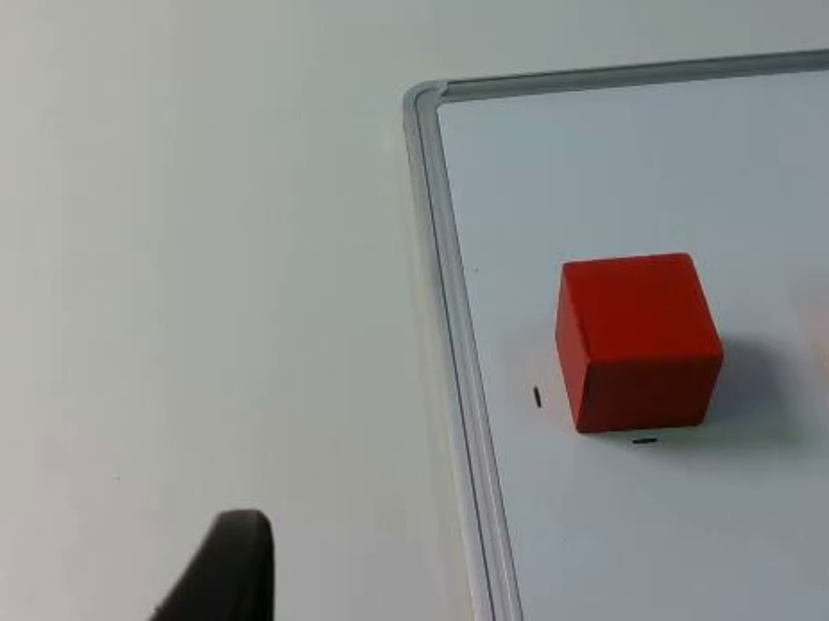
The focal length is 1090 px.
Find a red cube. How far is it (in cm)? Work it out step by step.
Pixel: (640, 342)
Edge pixels: (632, 256), (646, 427)
Size in pixels = √((646 - 632)² + (427 - 256)²) = 172 px
True size ≈ 6.8 cm
Depth = focal length × true size / size in pixels = 1090 × 6.8 / 172 = 43.1 cm
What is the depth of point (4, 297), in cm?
52.0
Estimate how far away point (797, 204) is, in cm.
52.0
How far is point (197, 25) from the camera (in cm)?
65.9
